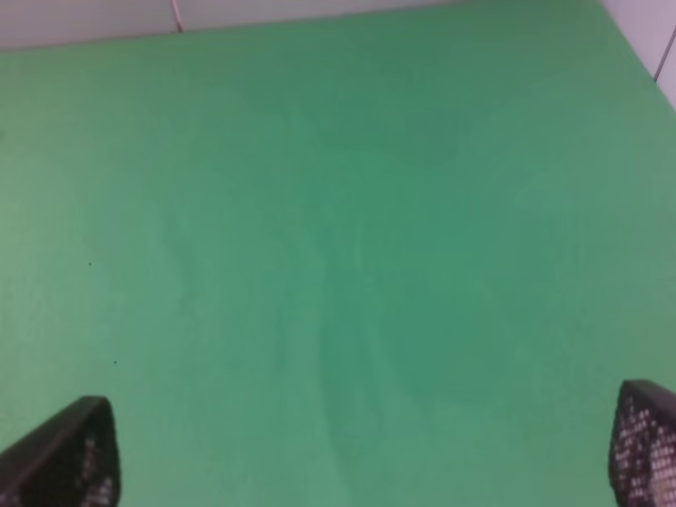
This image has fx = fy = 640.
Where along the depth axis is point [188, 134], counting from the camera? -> Around 55.8 cm.
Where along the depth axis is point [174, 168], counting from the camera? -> Around 53.2 cm.
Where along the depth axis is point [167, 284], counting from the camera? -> Around 45.7 cm.
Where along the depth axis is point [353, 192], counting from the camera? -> Around 50.9 cm.
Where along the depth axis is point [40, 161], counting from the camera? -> Around 54.0 cm.
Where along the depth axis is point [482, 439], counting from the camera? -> Around 38.2 cm.
